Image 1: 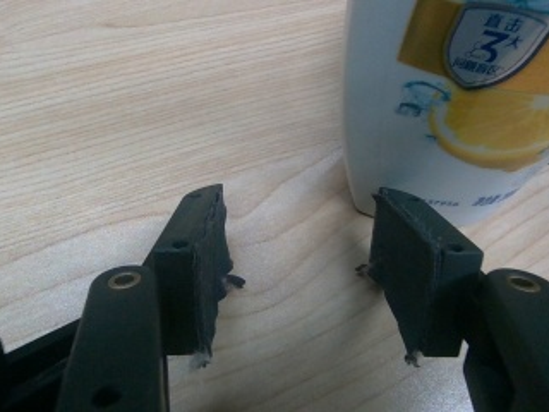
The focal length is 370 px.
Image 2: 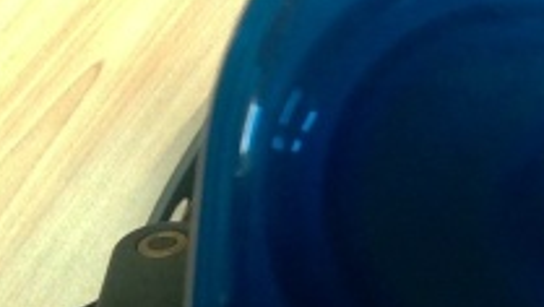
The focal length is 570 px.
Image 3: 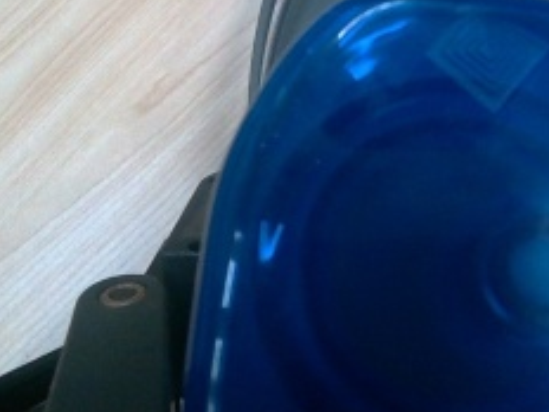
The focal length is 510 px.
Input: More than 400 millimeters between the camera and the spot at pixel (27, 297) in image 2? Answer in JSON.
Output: {"result": false}
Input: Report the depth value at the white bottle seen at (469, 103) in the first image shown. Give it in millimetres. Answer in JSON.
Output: {"result_mm": 71}
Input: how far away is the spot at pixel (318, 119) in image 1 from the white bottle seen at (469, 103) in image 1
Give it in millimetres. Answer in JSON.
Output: {"result_mm": 69}
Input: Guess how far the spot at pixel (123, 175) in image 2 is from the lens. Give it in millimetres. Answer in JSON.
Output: {"result_mm": 203}
